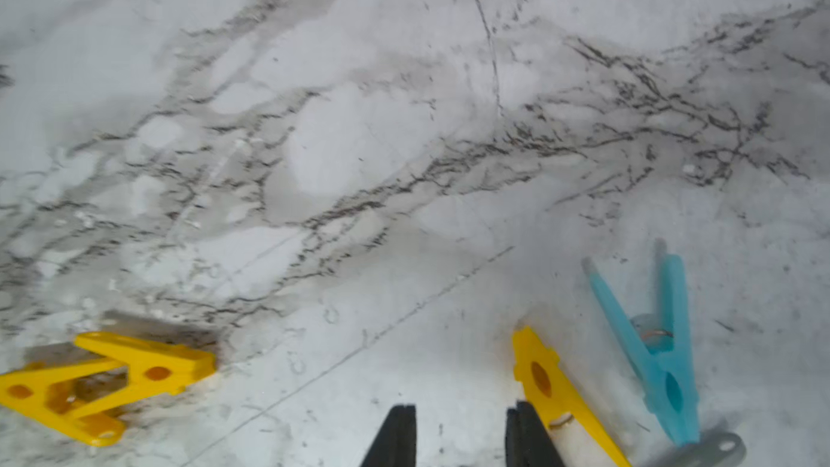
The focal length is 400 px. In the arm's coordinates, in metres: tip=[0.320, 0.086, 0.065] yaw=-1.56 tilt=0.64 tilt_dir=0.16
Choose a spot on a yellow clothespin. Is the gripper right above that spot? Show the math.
Yellow clothespin: pixel (560, 400)
Spot straight below the gripper: (478, 375)
Offset right in the image ≈ 0.028 m
Offset up in the image ≈ -0.003 m
Image right, in the arm's axes = (cos(yaw), sin(yaw)) = (cos(-1.56), sin(-1.56)) = (0.011, -1.000)
Image up, in the arm's axes = (-sin(yaw), cos(yaw)) = (1.000, 0.011)
Move = offset right · image right + offset up · image up = 0.028 · (0.011, -1.000) + (-0.003) · (1.000, 0.011) = (-0.003, -0.028) m
Target = tip + move = (0.320, 0.086) + (-0.003, -0.028) = (0.317, 0.058) m
Length of the move = √((-0.003)² + (-0.028)²) = 0.028 m
Lined up (within 0.02 m)? 0.028 ≥ 0.02, so no
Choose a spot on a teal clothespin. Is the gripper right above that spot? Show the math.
Teal clothespin: pixel (661, 356)
Spot straight below the gripper: (478, 375)
Offset right in the image ≈ 0.061 m
Offset up in the image ≈ 0.010 m
Image right, in the arm's axes = (cos(yaw), sin(yaw)) = (cos(-1.56), sin(-1.56)) = (0.011, -1.000)
Image up, in the arm's axes = (-sin(yaw), cos(yaw)) = (1.000, 0.011)
Move = offset right · image right + offset up · image up = 0.061 · (0.011, -1.000) + 0.010 · (1.000, 0.011) = (0.011, -0.061) m
Target = tip + move = (0.320, 0.086) + (0.011, -0.061) = (0.331, 0.025) m
Length of the move = √(0.011² + (-0.061)²) = 0.062 m
Lined up (within 0.02 m)? 0.062 ≥ 0.02, so no
